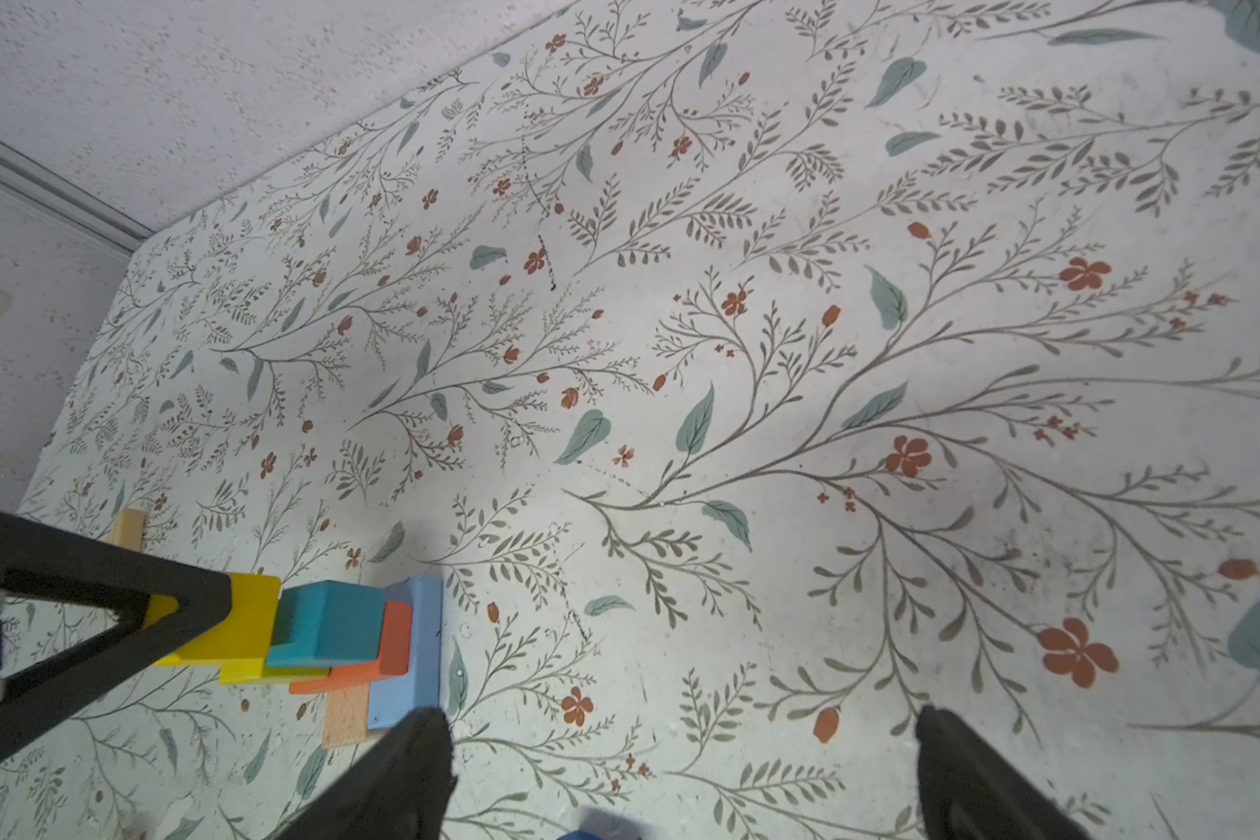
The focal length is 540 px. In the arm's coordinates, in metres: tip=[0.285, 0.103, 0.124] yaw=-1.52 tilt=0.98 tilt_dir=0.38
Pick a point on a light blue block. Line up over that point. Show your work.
Light blue block: at (416, 648)
Where the gripper would land: (819, 721)
Offset right in the picture ≈ -0.179 m
Offset up in the picture ≈ 0.028 m
Picture right, in the arm's axes = (cos(yaw), sin(yaw)) = (cos(-1.52), sin(-1.52)) = (0.051, -0.999)
Picture up, in the arm's axes = (-sin(yaw), cos(yaw)) = (0.999, 0.051)
Move = offset right × picture right + offset up × picture up = -0.179 × (0.051, -0.999) + 0.028 × (0.999, 0.051) = (0.019, 0.180) m
New position = tip + move = (0.285, 0.103) + (0.019, 0.180) = (0.304, 0.283) m
Length of the move = √(0.019² + 0.180²) = 0.181 m
Lined up to begin with (within 0.02 m)? 0.181 ≥ 0.02, so no
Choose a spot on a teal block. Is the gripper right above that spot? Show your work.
Teal block: at (327, 624)
Where the gripper would land: (819, 721)
Offset right in the picture ≈ -0.182 m
Offset up in the picture ≈ 0.034 m
Picture right, in the arm's axes = (cos(yaw), sin(yaw)) = (cos(-1.52), sin(-1.52)) = (0.051, -0.999)
Picture up, in the arm's axes = (-sin(yaw), cos(yaw)) = (0.999, 0.051)
Move = offset right × picture right + offset up × picture up = -0.182 × (0.051, -0.999) + 0.034 × (0.999, 0.051) = (0.025, 0.184) m
New position = tip + move = (0.285, 0.103) + (0.025, 0.184) = (0.310, 0.287) m
Length of the move = √(0.025² + 0.184²) = 0.186 m
Lined up (within 0.02 m)? 0.186 ≥ 0.02, so no
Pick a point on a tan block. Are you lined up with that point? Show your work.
Tan block: at (346, 717)
Where the gripper would land: (819, 721)
Offset right in the picture ≈ -0.216 m
Offset up in the picture ≈ 0.002 m
Picture right, in the arm's axes = (cos(yaw), sin(yaw)) = (cos(-1.52), sin(-1.52)) = (0.051, -0.999)
Picture up, in the arm's axes = (-sin(yaw), cos(yaw)) = (0.999, 0.051)
Move = offset right × picture right + offset up × picture up = -0.216 × (0.051, -0.999) + 0.002 × (0.999, 0.051) = (-0.009, 0.216) m
New position = tip + move = (0.285, 0.103) + (-0.009, 0.216) = (0.276, 0.319) m
Length of the move = √((-0.009)² + 0.216²) = 0.216 m
Lined up (within 0.02 m)? 0.216 ≥ 0.02, so no
